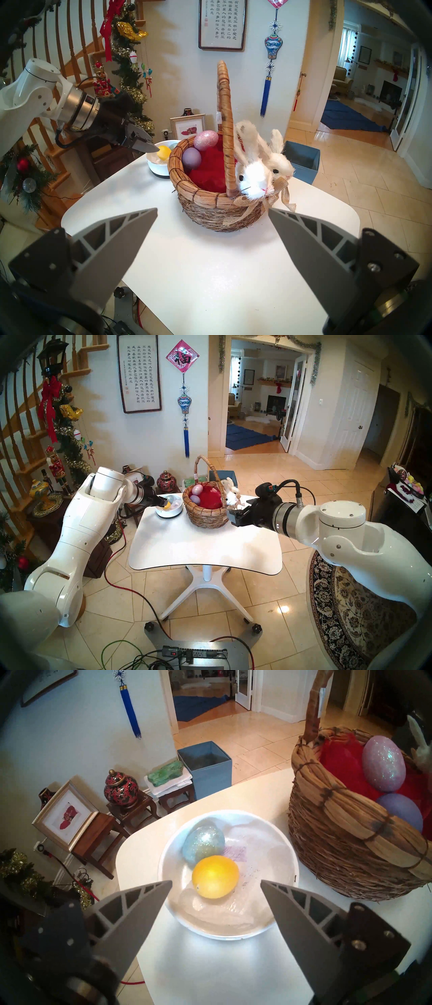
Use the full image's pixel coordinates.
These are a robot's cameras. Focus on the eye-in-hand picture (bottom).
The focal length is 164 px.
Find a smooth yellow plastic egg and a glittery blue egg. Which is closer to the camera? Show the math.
Smooth yellow plastic egg: at (214, 876), depth ≈ 15.3 cm
Glittery blue egg: at (203, 842), depth ≈ 18.0 cm
Compare the depths: 15.3 < 18.0
Closer to the camera: smooth yellow plastic egg
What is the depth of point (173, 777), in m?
1.08
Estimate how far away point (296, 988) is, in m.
0.13
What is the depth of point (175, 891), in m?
0.16
